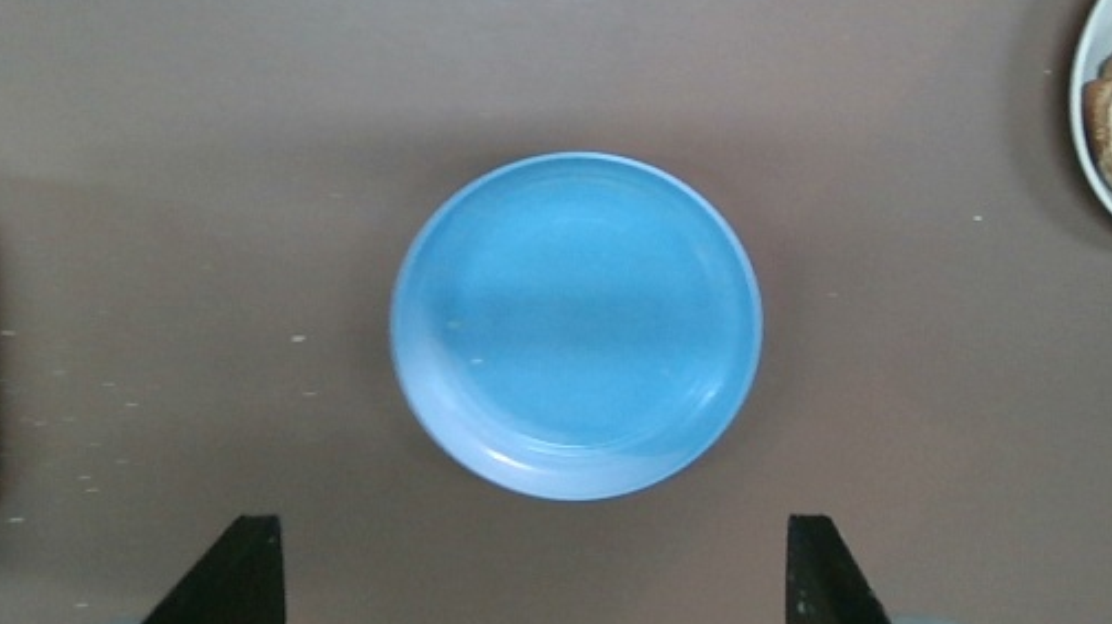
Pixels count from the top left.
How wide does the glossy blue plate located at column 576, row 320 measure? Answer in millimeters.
About 200 mm across.
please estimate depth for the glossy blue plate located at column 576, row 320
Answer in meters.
0.478 m from the camera.
